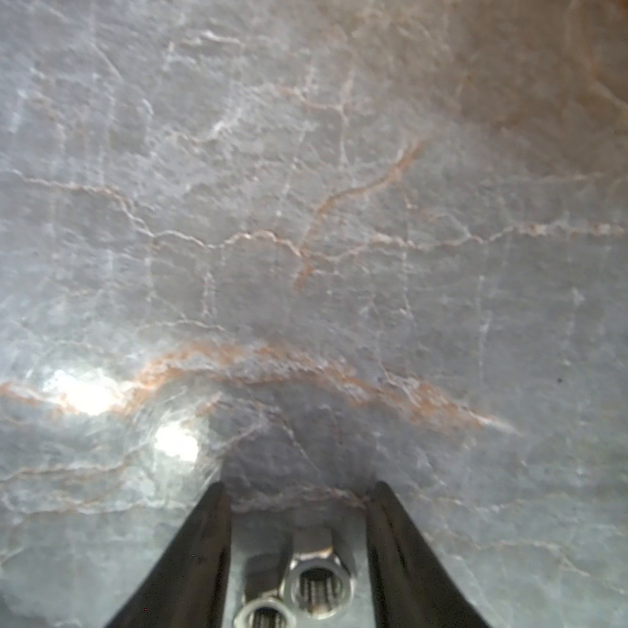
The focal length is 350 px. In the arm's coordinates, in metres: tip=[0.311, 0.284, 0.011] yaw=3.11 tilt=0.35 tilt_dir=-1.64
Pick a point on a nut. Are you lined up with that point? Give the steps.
Nut: pixel (319, 583)
Going straight down, the gripper lands at: (297, 507)
Gap right in the picture ≈ 0.006 m
Gap up in the picture ≈ -0.018 m
Picture right, in the arm's axes = (cos(yaw), sin(yaw)) = (cos(3.11), sin(3.11)) = (-1.000, 0.032)
Picture up, in the arm's axes = (-sin(yaw), cos(yaw)) = (-0.032, -1.000)
Move = gap right × picture right + gap up × picture up = 0.006 × (-1.000, 0.032) + (-0.018) × (-0.032, -1.000) = (-0.005, 0.018) m
Target = tip + move = (0.311, 0.284) + (-0.005, 0.018) = (0.306, 0.302) m
Length of the move = √((-0.005)² + 0.018²) = 0.019 m
Lined up (within 0.02 m)? 0.019 < 0.02, so yes
